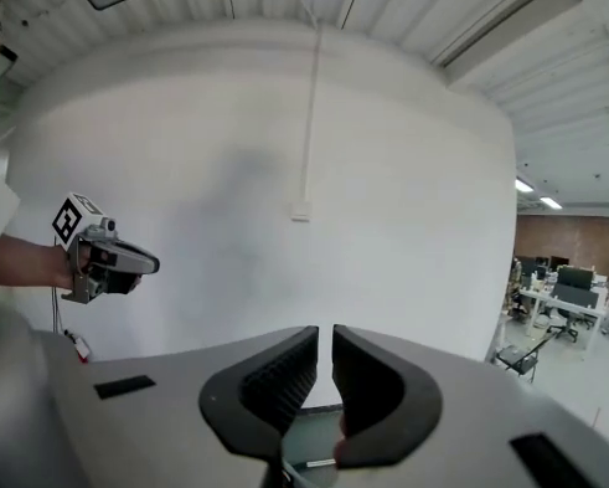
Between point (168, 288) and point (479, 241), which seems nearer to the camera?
point (168, 288)

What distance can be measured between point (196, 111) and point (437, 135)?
1.47 meters

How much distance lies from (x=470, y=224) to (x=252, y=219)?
1472 mm

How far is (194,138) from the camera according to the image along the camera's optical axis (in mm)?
819

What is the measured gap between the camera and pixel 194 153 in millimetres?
828

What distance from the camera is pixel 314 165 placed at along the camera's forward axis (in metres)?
0.90

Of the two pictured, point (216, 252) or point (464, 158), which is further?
point (464, 158)

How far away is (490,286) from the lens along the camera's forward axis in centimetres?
116.4

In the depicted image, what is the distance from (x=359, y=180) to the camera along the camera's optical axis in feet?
3.06

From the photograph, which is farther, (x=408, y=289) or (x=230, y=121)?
(x=408, y=289)

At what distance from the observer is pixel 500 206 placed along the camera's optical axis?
3.597ft

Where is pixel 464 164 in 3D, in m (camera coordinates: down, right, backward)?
(-0.576, 1.149, -1.006)

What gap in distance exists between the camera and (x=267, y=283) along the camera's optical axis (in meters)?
0.93

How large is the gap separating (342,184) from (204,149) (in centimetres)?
73.0

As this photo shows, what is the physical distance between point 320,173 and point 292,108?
1.268 feet

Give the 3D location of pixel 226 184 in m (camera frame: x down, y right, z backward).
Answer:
(-0.284, -0.383, -0.863)

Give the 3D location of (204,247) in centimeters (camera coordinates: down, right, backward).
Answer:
(2.1, -49.4, -87.9)

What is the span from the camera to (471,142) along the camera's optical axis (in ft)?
3.27

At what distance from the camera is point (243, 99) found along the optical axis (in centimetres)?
82.3

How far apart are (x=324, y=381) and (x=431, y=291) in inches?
35.79

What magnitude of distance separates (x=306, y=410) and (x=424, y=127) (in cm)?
204.6
